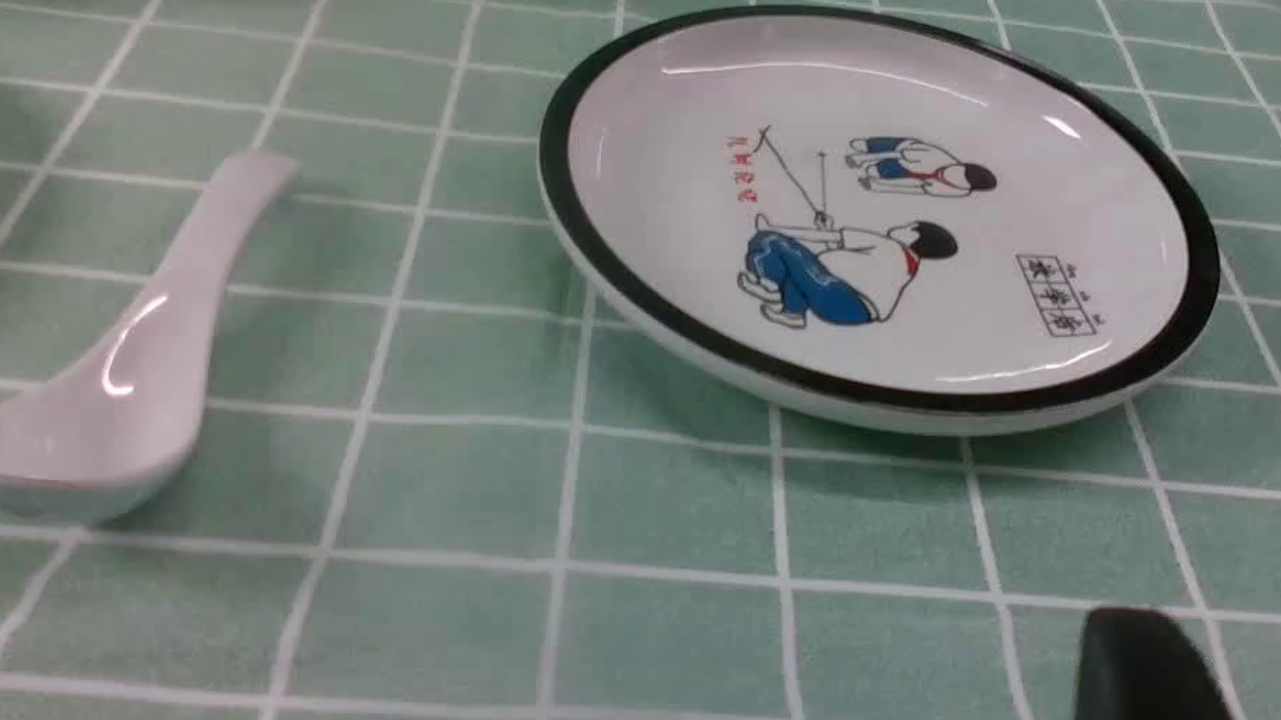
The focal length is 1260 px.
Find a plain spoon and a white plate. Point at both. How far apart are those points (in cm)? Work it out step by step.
Plain spoon: at (128, 375), depth ≈ 28.0 cm
White plate: at (671, 124), depth ≈ 38.2 cm
Gap across the image ≈ 13.3 cm
Depth gap = 38.2 − 28.0 = 10.2 cm
Straight-line distance = √(gap across the image² + depth gap²) = √(13.3² + 10.2²) = 16.8 cm
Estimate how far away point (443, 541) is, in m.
0.268
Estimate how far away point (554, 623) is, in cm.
25.8
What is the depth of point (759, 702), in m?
0.253
